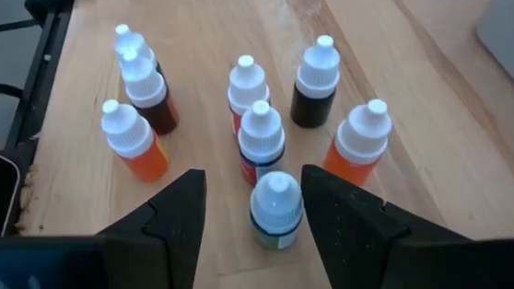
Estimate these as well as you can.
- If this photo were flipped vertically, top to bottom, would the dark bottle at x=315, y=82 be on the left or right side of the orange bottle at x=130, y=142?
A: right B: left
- A: right
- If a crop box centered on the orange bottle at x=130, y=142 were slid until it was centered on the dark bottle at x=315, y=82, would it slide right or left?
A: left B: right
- B: right
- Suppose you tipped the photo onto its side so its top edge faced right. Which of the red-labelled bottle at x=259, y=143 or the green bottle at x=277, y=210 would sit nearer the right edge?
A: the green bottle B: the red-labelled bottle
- B: the red-labelled bottle
